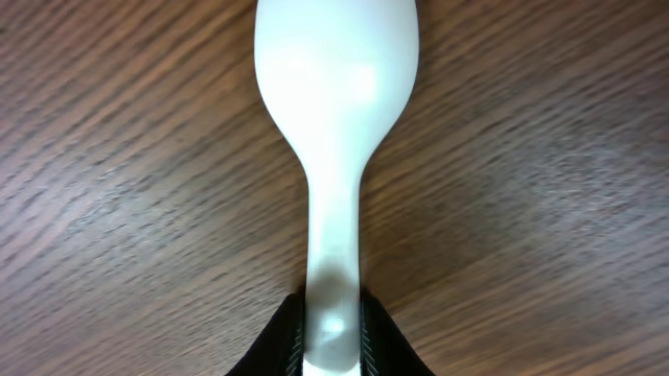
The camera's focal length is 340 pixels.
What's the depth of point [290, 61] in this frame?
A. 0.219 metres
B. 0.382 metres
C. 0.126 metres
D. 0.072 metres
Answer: D.
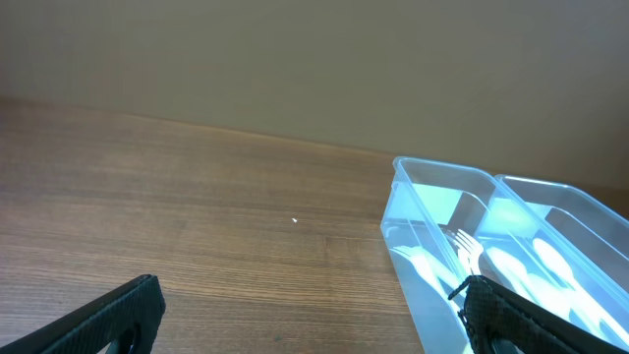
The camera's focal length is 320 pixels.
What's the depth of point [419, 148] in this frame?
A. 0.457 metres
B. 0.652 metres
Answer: B.
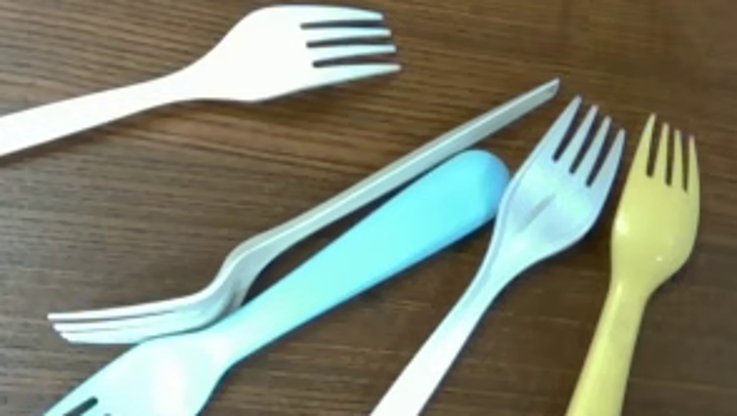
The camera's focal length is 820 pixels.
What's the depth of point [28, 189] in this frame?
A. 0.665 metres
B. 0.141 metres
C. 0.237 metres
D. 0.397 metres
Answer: C.
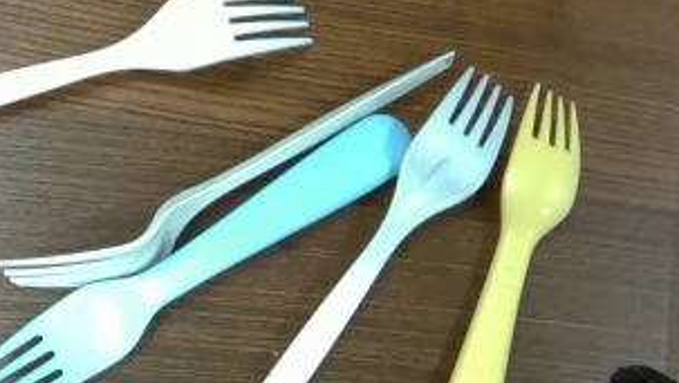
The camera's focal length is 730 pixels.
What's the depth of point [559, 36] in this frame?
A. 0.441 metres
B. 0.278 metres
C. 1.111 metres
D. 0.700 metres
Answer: B.
